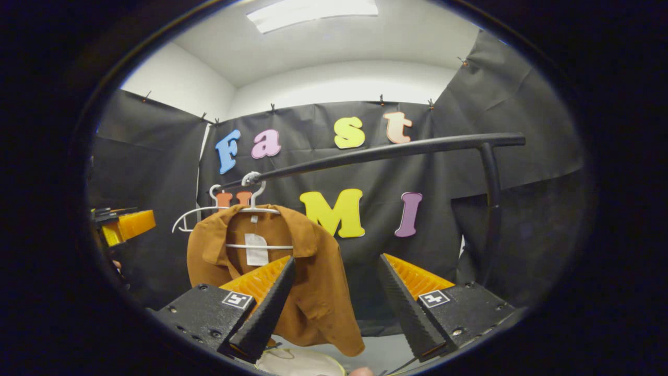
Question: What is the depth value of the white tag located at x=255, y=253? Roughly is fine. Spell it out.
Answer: three hundred thirty-two millimetres

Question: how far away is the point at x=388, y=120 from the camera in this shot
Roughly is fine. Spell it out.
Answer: one thousand thirteen millimetres

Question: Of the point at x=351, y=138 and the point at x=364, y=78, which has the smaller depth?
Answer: the point at x=351, y=138

